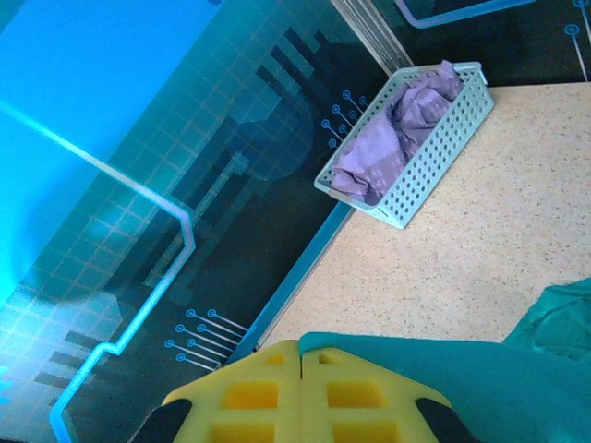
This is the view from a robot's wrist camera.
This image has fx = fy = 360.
Range to the point at 498,225, in meters?

0.494 m

how far between the point at 2,155 and the point at 348,29
Report lengths in meters.

0.618 m

how far away is the point at 108,137 from the camera in this shot
Report lengths in meters.

0.567 m

Has the point at 83,132 got more than 0.9 m of space between it and the camera?

no

